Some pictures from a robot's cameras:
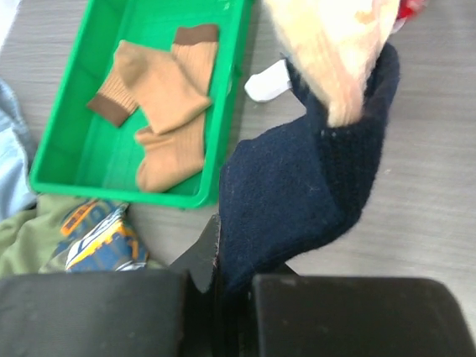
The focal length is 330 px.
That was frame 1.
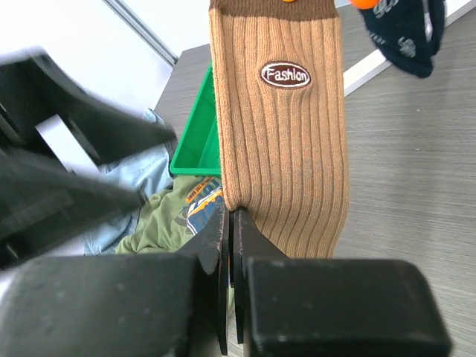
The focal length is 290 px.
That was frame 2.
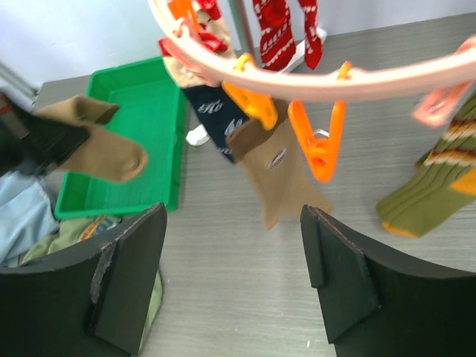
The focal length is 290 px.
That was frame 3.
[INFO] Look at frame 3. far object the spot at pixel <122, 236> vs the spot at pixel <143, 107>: The spot at pixel <143, 107>.
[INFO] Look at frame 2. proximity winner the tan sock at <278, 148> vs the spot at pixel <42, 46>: The tan sock at <278, 148>.
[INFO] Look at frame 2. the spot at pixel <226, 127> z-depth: 132 mm.
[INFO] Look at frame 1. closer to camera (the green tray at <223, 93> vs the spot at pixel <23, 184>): The green tray at <223, 93>.
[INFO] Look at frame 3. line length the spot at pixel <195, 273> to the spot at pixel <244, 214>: 132 mm.
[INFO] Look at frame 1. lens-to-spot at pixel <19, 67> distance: 583 mm.
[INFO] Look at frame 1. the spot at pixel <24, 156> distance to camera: 461 mm.
